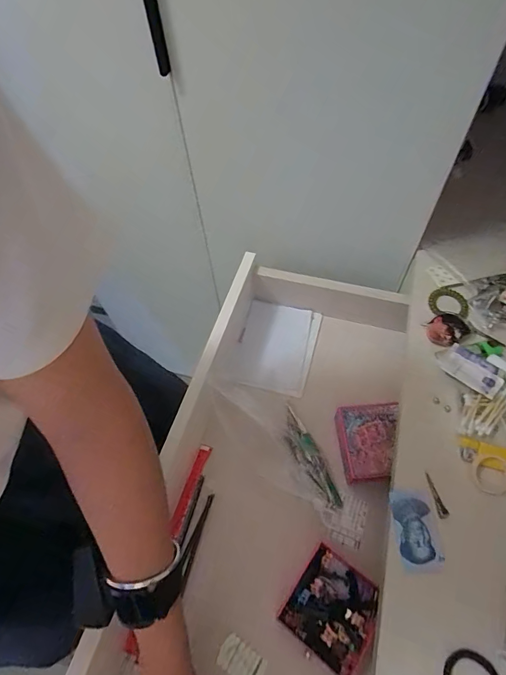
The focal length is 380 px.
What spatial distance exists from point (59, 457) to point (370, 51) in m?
0.327

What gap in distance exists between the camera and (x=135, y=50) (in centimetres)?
42.0

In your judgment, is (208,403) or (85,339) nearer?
(85,339)

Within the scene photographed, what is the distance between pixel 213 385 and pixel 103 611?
0.944ft

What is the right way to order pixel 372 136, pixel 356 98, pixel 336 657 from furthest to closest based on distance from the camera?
pixel 336 657
pixel 372 136
pixel 356 98

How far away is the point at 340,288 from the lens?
1.909 ft

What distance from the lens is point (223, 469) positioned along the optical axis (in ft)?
1.688

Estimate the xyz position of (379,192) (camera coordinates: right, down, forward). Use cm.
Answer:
(14.2, -16.2, 41.3)

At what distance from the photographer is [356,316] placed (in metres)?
0.621

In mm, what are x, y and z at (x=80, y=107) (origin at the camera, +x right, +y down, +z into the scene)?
(-220, -294, 483)

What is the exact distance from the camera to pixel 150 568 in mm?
294

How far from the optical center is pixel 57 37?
1.393 ft

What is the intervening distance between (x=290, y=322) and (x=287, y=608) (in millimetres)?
392

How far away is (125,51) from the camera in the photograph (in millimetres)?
423

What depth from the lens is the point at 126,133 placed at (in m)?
0.497

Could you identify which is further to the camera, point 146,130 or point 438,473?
point 146,130

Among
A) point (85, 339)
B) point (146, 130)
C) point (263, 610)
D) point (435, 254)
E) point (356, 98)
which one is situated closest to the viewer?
point (85, 339)

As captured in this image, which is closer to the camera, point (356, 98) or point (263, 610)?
point (356, 98)

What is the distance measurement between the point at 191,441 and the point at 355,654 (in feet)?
0.987

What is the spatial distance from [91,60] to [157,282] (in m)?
0.329

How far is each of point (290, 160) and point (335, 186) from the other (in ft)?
0.193

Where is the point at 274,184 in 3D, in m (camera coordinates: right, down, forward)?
(0.027, -0.193, 0.471)

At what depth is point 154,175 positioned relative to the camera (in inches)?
21.23
